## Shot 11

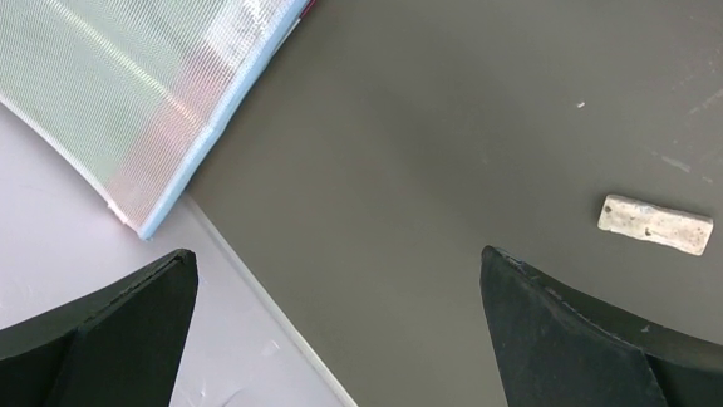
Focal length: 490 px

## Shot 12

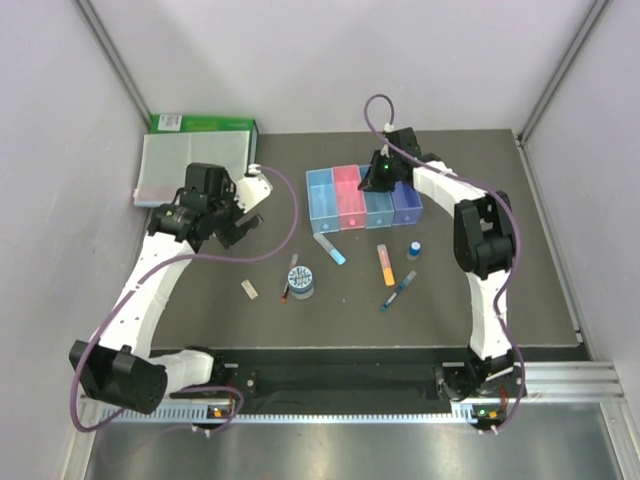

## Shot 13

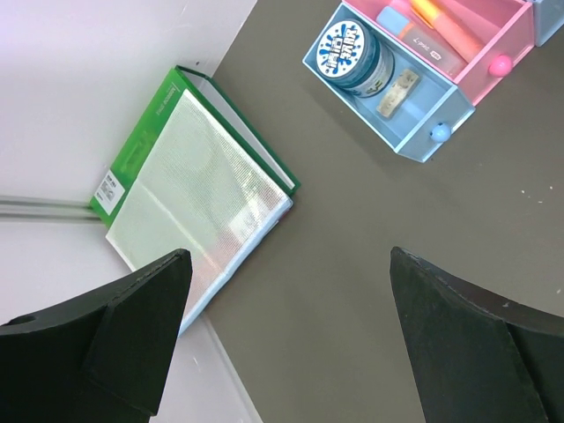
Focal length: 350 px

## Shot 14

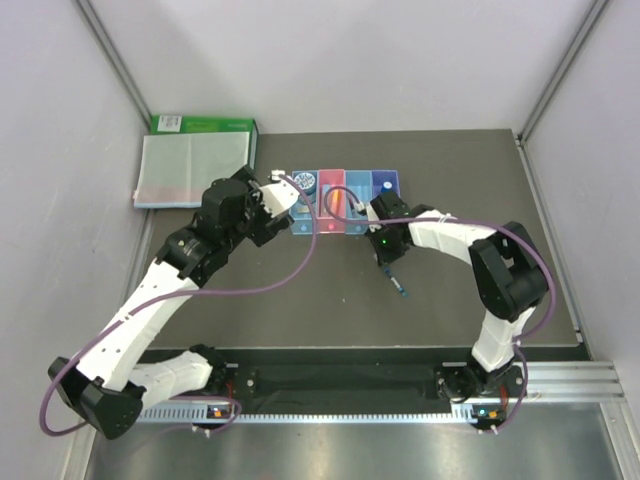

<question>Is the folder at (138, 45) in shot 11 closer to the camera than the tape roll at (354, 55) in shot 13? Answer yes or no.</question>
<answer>No.</answer>
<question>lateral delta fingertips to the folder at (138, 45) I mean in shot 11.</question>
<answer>Left by 16.5 cm.</answer>
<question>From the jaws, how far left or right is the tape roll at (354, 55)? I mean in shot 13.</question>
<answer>Right by 6.7 cm.</answer>
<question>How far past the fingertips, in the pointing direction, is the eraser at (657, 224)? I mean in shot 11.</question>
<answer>8.7 cm.</answer>
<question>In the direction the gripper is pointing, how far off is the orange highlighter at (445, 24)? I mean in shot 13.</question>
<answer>29.2 cm.</answer>
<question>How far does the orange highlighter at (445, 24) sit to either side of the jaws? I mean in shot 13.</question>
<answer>Right by 15.9 cm.</answer>
